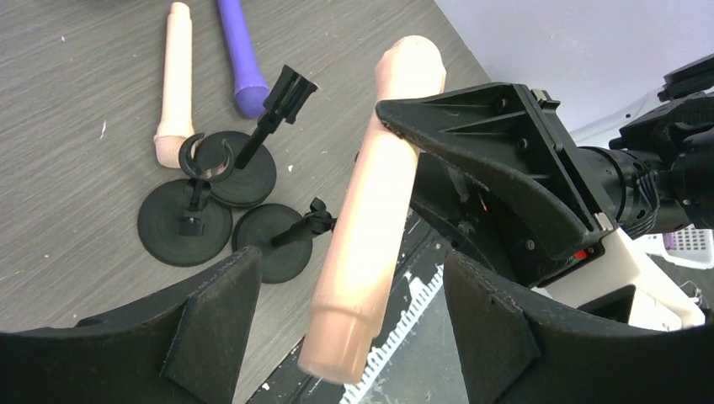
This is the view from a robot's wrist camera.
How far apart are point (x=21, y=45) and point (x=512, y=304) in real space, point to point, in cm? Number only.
59.1
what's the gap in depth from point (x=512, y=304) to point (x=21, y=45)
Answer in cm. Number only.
34.3
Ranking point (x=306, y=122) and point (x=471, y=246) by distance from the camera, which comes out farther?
point (x=306, y=122)
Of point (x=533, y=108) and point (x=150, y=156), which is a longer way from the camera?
point (x=150, y=156)
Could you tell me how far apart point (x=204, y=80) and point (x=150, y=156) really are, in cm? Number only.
13.5
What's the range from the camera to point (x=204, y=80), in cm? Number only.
51.8
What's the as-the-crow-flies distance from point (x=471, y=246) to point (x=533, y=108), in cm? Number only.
8.4
